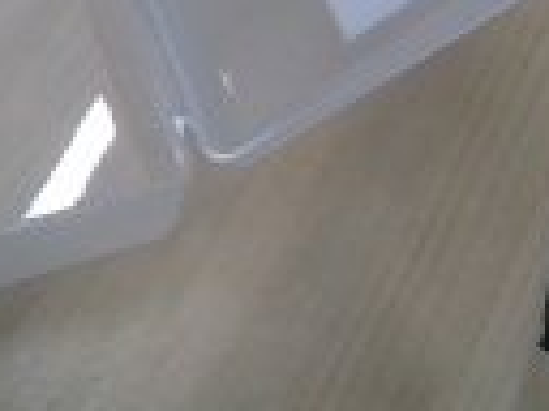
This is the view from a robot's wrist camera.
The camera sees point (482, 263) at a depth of 133 millimeters.
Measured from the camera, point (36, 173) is 127 millimeters away.
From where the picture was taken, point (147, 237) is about 126 millimeters away.
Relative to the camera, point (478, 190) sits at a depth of 137 millimeters.
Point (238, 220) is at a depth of 129 millimeters.
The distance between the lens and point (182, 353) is 121 millimeters.
